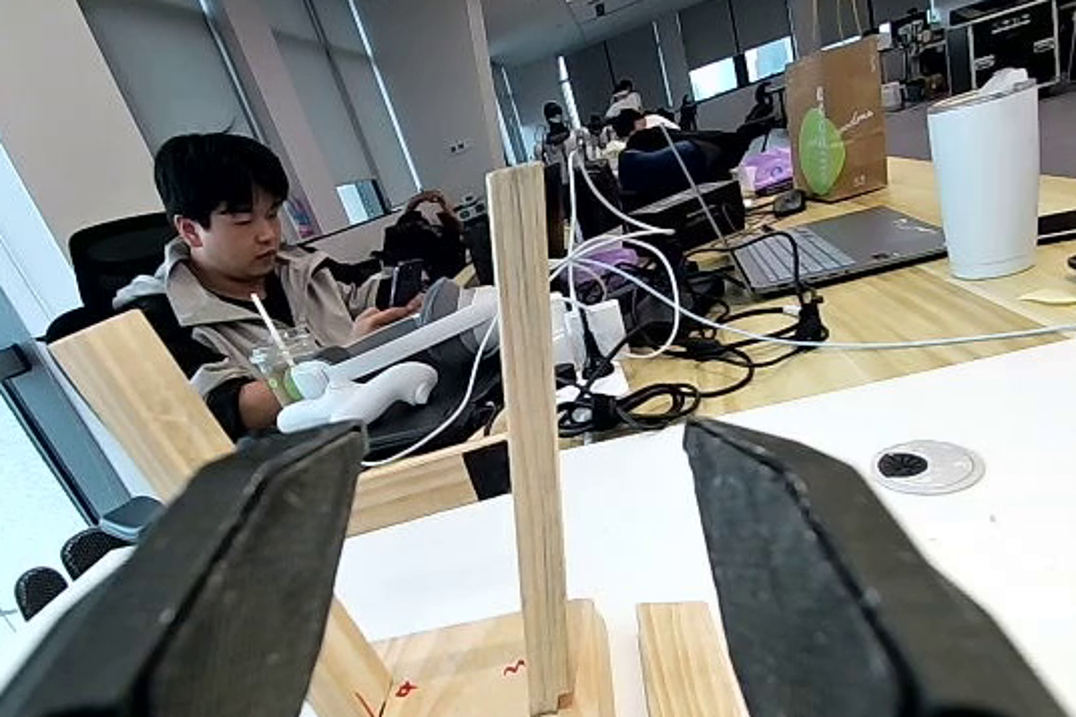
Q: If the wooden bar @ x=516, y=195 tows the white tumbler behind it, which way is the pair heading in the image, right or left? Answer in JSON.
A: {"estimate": "left"}
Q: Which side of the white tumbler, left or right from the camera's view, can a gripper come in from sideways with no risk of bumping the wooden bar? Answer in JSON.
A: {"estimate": "right"}
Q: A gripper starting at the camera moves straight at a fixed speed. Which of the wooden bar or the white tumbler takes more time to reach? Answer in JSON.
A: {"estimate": "the white tumbler"}
